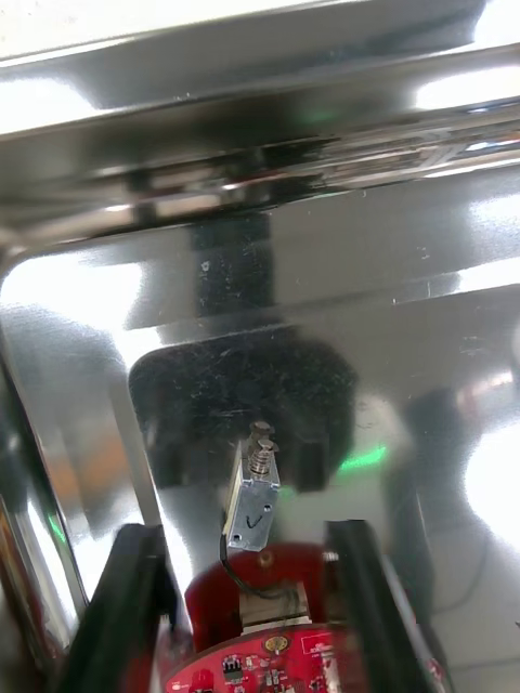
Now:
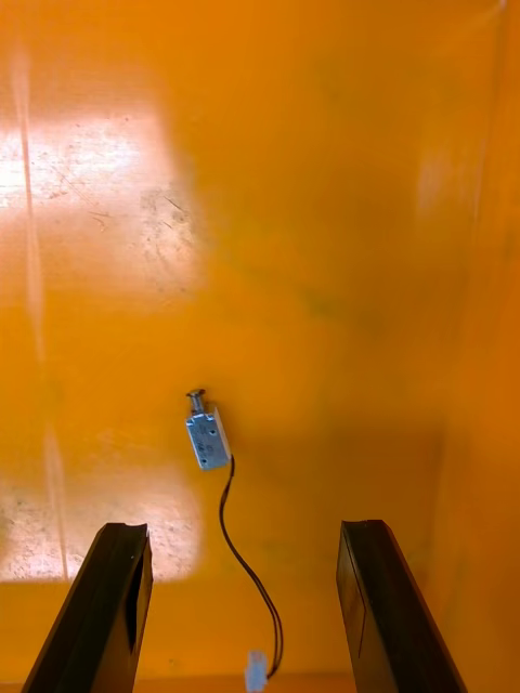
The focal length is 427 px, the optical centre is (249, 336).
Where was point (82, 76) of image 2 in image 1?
out of view
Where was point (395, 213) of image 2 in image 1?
out of view
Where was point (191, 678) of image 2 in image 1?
out of view
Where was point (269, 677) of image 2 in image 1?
out of view
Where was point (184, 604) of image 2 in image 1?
out of view
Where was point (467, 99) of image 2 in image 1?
out of view
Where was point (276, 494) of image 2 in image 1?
out of view
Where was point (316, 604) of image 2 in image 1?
out of view
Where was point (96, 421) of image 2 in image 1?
out of view
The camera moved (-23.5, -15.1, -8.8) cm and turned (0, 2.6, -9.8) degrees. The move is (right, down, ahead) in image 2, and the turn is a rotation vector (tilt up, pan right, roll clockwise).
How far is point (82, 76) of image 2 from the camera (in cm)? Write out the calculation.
Match in image 1: out of view, so can't triangulate
Depth ≈ 13.0 cm
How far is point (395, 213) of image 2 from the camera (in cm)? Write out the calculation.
Match in image 1: out of view, so can't triangulate
Depth ≈ 14.4 cm
